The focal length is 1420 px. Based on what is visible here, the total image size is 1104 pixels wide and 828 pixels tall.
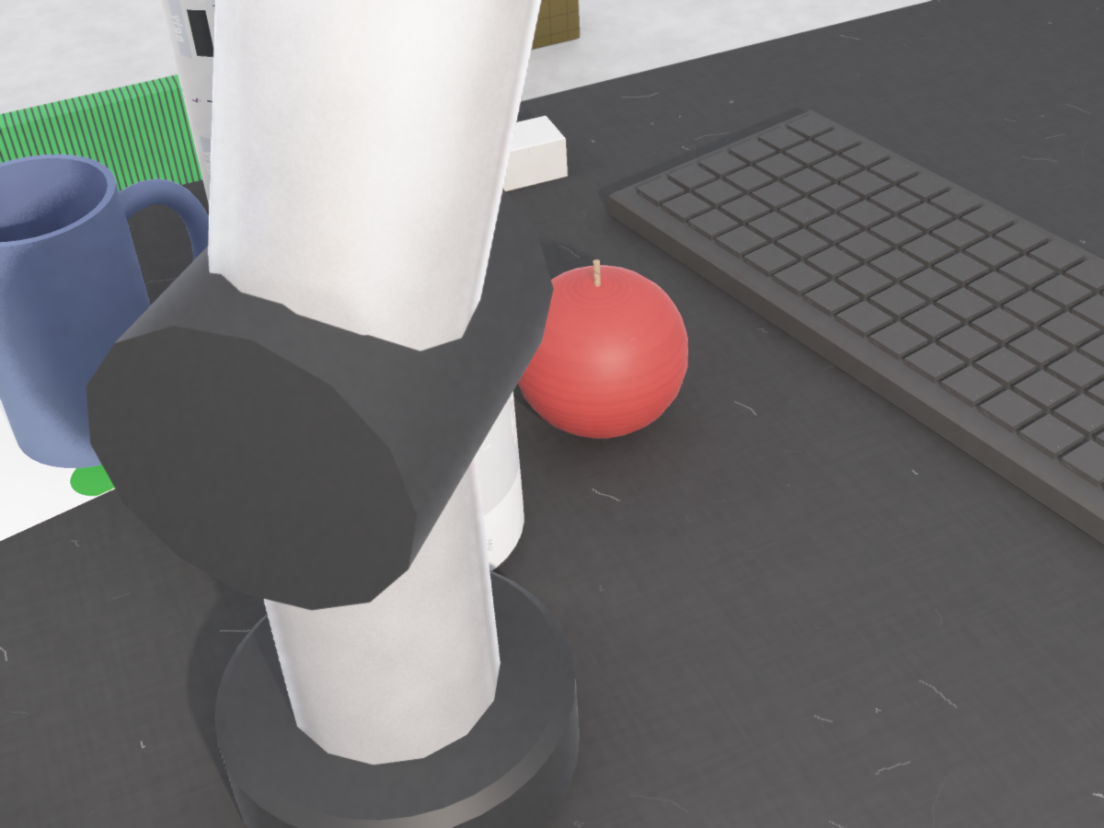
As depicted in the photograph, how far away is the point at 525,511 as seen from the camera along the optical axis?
527mm

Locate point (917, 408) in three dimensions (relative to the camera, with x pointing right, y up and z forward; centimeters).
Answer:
(14.1, 0.2, 55.0)

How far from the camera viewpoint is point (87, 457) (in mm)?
557

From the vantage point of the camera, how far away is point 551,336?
521mm

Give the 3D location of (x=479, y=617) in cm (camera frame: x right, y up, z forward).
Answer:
(-2.0, -5.6, 39.0)

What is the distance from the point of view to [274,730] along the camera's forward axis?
1.347 ft

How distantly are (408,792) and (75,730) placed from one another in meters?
0.133

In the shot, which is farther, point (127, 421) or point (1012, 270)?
point (1012, 270)

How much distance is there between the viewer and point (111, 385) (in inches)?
12.33

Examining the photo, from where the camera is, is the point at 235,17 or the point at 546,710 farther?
the point at 546,710

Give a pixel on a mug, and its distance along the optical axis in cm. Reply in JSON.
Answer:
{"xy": [69, 291], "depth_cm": 51.2}

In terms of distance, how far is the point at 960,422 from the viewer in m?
0.534

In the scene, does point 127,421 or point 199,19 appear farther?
point 199,19

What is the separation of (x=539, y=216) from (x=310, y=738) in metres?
0.343

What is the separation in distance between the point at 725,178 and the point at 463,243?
1.296 ft

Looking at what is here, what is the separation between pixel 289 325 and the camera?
29.6cm

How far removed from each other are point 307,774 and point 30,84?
8.564 feet

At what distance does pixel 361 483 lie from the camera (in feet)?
1.002
